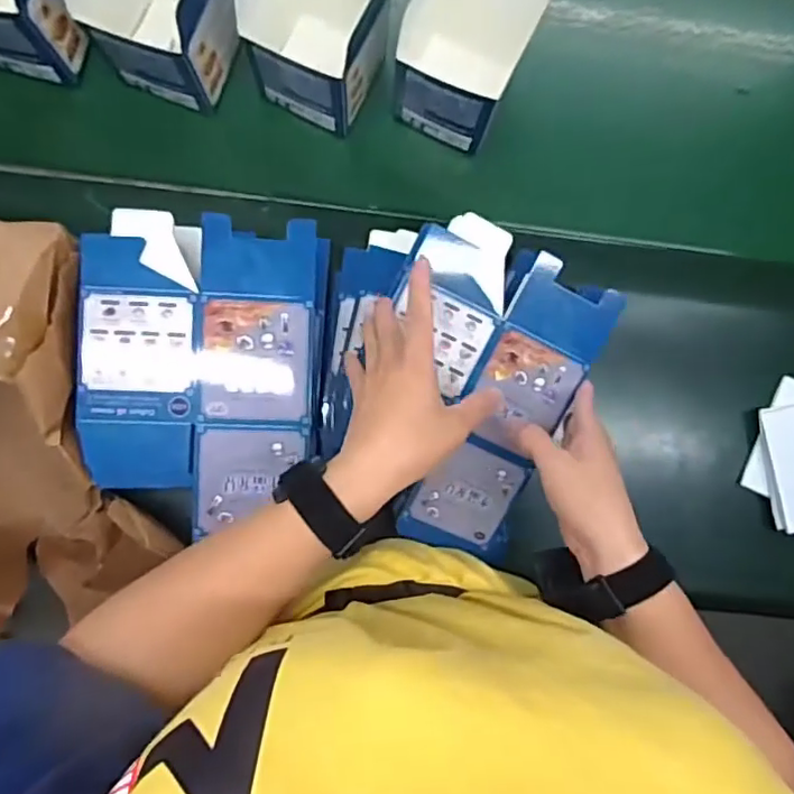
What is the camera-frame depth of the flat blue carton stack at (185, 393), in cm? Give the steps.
Edge pixels: (203, 214), (203, 535)
Physical size across the view ≈ 24.3 cm
Apparent size = 535 - 214 = 321 px
Focal length ≈ 650 px
Depth = focal length · physical size / apparent size = 650 · 24.3 / 321 = 49.2 cm
